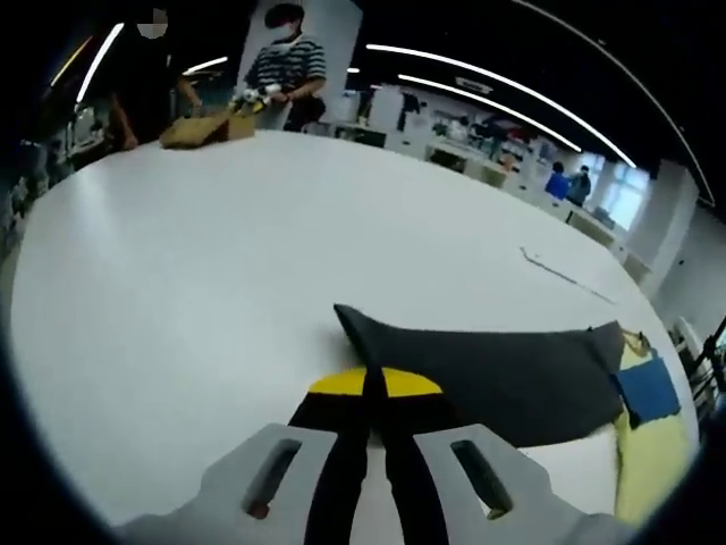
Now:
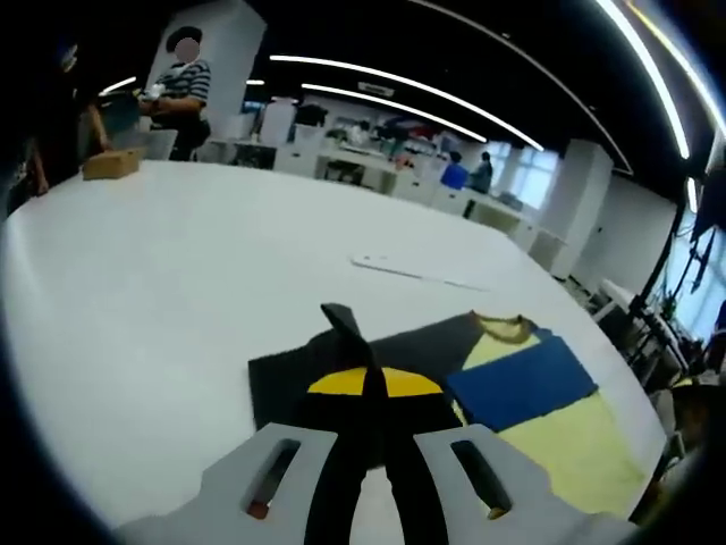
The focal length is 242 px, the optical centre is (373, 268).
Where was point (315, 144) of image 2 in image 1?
[426, 134]
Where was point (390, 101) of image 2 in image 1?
[487, 99]
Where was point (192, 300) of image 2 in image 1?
[392, 275]
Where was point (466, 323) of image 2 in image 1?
[610, 331]
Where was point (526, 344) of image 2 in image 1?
[645, 359]
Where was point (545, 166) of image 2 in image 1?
[636, 185]
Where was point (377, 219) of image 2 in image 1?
[521, 220]
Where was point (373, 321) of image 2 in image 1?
[562, 319]
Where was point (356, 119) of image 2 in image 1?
[454, 115]
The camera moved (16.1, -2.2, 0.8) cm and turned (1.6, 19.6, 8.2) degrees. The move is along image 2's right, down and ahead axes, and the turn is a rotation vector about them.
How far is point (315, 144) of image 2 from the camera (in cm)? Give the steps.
Match in image 1: (426, 134)
Lens distortion: too large to triangulate
Estimated depth ≈ 197.7 cm
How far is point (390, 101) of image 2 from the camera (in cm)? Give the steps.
Match in image 1: (487, 99)
Lens distortion: too large to triangulate
Estimated depth ≈ 463.9 cm
